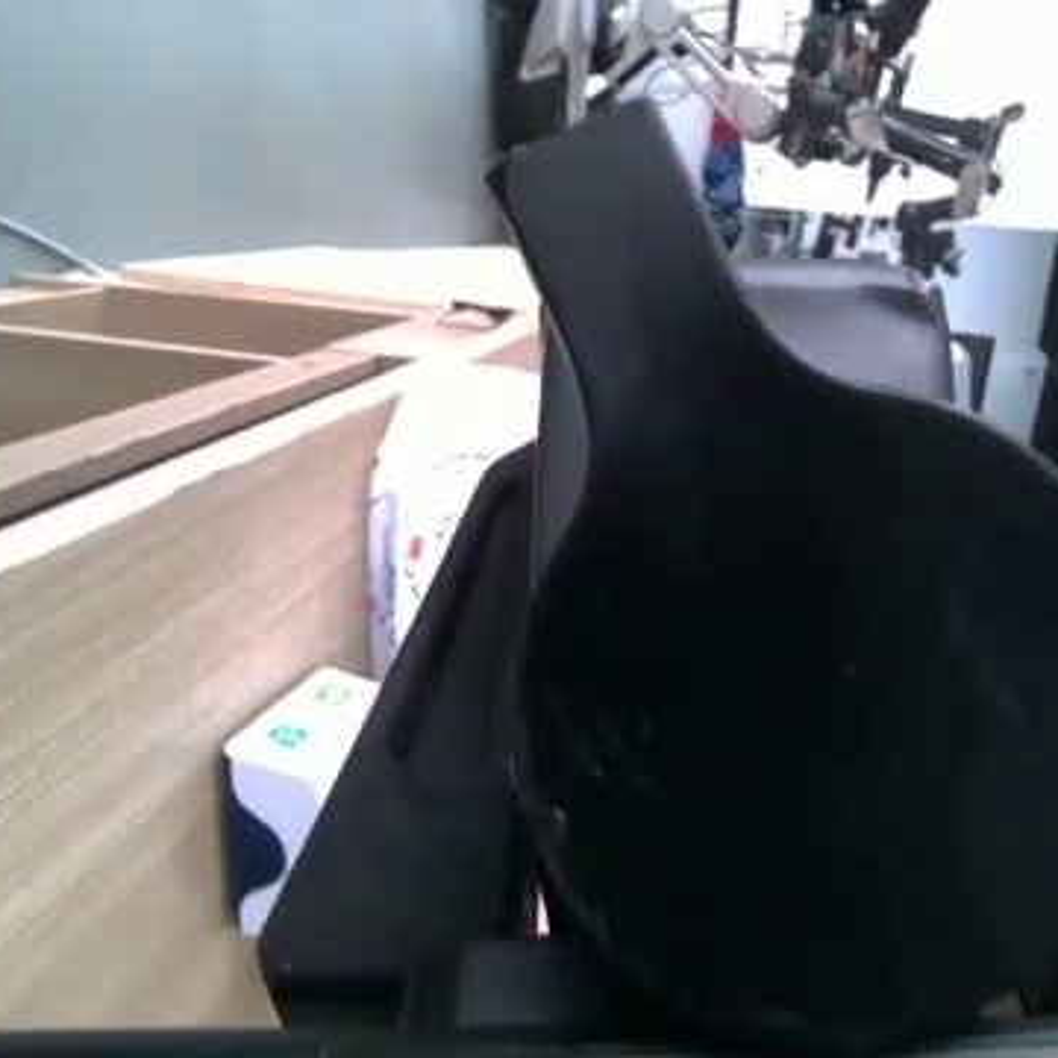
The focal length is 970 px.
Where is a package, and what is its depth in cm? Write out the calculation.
Position in the image: (289, 747)
Opposite edges: (227, 875), (326, 669)
Apparent size = √((326 − 227)² + (875 − 669)²) = 229 px
Actual size ≈ 11.4 cm
Depth = focal length × actual size ÷ apparent size = 970 × 11.4 ÷ 229 = 48.3 cm
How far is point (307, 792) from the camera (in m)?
0.44
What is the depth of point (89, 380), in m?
0.83
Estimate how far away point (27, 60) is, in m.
1.11
